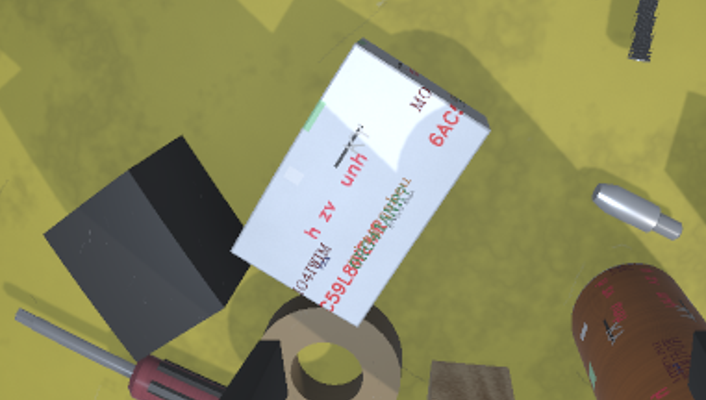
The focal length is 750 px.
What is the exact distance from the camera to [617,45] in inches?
11.34

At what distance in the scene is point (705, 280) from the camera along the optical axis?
0.312 metres

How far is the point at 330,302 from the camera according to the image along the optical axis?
0.299 m

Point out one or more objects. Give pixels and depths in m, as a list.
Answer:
- box (360, 182): 0.284 m
- plug (634, 210): 0.294 m

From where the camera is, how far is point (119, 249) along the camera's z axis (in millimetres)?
269
